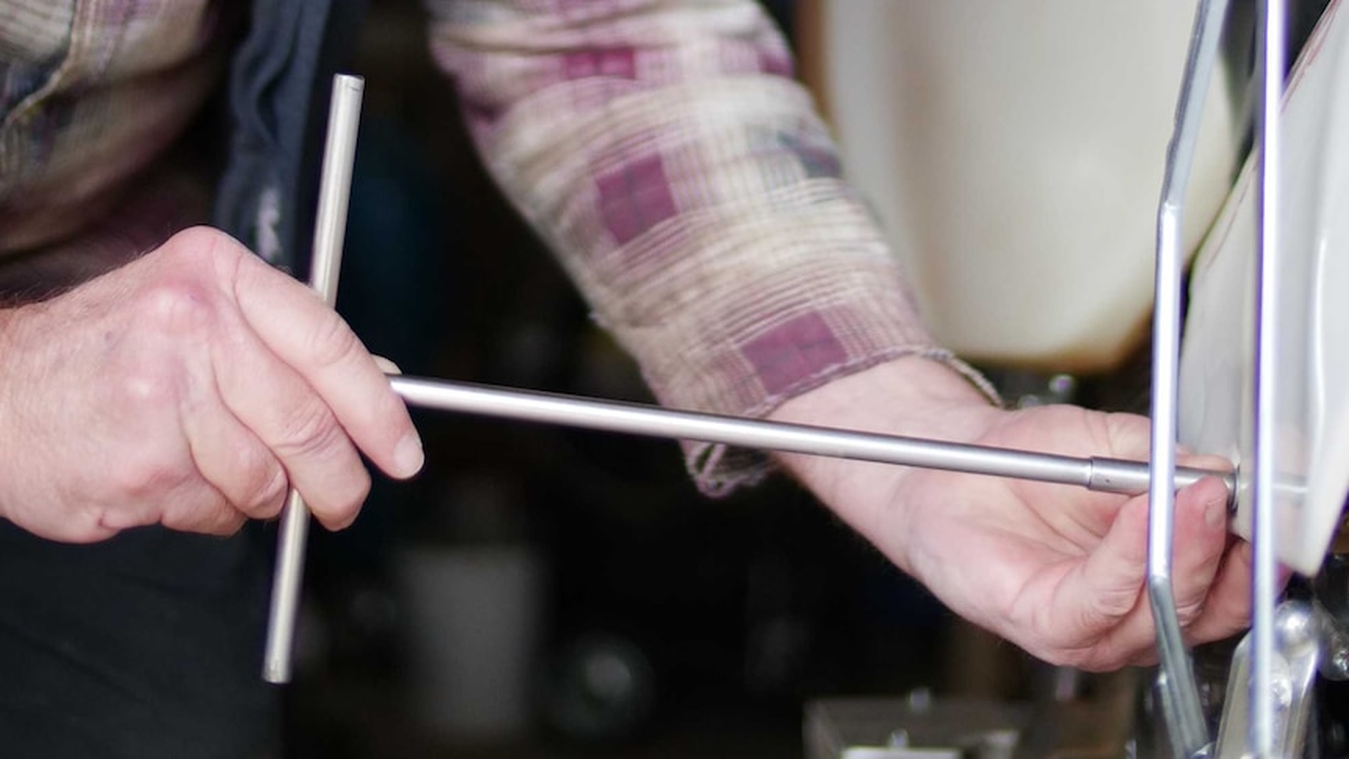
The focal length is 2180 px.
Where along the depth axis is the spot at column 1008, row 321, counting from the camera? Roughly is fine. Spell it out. One hundred forty-eight centimetres
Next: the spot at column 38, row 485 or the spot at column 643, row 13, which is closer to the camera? The spot at column 38, row 485
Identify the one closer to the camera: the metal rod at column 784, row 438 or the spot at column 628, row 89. The metal rod at column 784, row 438
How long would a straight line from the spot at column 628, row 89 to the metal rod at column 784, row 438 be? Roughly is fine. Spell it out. Fifty centimetres
